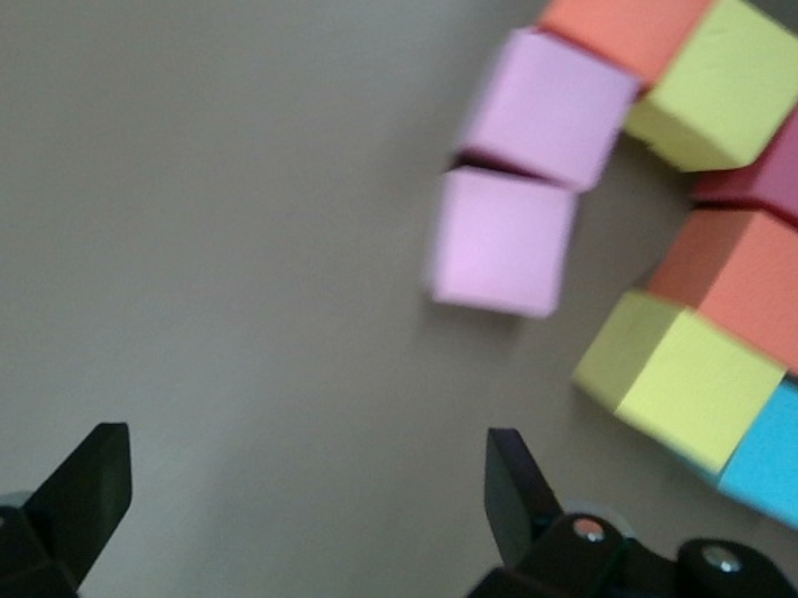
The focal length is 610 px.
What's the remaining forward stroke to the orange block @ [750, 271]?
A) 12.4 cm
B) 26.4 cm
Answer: A
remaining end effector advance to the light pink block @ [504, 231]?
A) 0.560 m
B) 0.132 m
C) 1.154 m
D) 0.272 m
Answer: B
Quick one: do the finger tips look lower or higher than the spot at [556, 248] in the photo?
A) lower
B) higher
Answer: A
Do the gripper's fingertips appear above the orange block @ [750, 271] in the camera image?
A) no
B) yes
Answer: A
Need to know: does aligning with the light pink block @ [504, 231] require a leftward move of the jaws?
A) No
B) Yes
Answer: A
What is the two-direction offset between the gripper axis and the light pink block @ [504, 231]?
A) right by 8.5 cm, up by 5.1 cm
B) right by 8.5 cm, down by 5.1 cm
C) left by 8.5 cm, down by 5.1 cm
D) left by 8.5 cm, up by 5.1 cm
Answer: A
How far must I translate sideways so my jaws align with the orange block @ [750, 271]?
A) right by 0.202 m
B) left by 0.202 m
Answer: A
